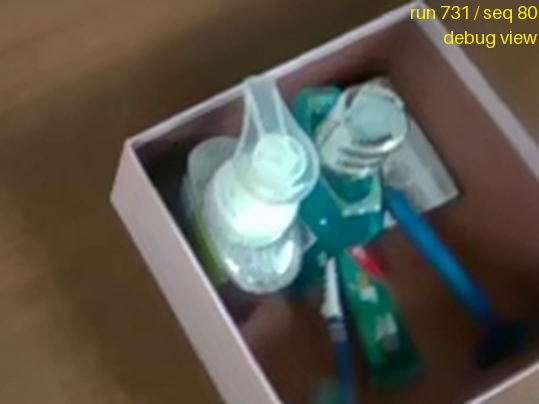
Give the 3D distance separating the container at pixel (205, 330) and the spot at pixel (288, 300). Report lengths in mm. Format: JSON {"value_mm": 77}
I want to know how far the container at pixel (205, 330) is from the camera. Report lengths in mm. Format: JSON {"value_mm": 475}
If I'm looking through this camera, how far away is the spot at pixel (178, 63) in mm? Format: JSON {"value_mm": 577}
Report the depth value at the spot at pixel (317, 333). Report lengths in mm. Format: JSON {"value_mm": 535}
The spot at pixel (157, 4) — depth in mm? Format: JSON {"value_mm": 589}
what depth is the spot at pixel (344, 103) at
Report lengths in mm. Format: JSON {"value_mm": 390}
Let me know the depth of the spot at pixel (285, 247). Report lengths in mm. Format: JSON {"value_mm": 447}
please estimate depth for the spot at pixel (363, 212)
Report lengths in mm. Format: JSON {"value_mm": 422}
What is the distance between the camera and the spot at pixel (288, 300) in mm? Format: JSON {"value_mm": 538}
